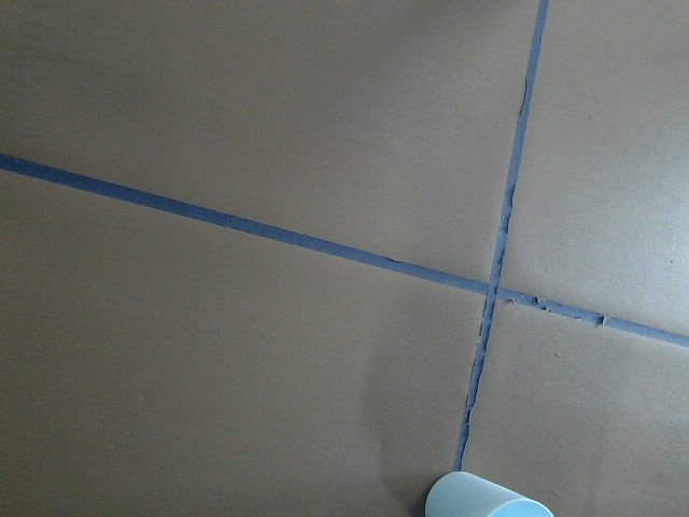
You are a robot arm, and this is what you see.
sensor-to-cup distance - 36.0 cm.
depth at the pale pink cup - Not in this picture.
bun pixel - No bun in this image.
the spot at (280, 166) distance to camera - 37.8 cm.
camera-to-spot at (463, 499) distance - 37.4 cm.
